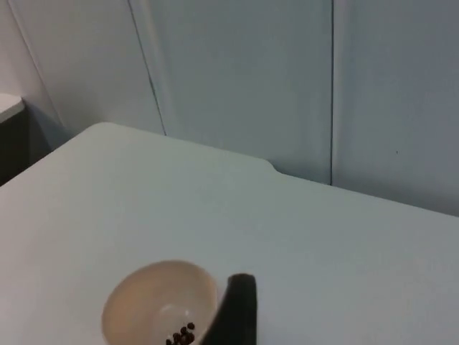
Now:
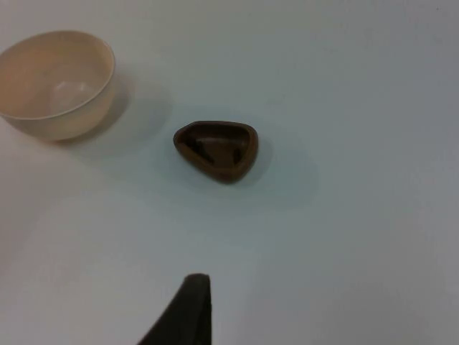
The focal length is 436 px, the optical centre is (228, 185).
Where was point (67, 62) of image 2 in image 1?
[175, 287]
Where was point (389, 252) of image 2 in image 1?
out of view
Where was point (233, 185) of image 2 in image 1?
out of view
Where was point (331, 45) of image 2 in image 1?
[427, 282]
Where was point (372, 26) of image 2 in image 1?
out of view
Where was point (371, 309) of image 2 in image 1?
out of view
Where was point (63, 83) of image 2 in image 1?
[168, 305]
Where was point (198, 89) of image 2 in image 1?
[292, 321]
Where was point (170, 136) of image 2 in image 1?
out of view
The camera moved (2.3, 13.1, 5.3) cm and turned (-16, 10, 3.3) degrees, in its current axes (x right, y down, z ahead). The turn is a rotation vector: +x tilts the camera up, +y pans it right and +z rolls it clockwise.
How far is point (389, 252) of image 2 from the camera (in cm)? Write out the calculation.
Same point in image 1: out of view, so can't triangulate
Depth by eye ≈ 41.2 cm
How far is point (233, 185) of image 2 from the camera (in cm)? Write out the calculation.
Same point in image 1: out of view, so can't triangulate
Depth by eye ≈ 46.5 cm
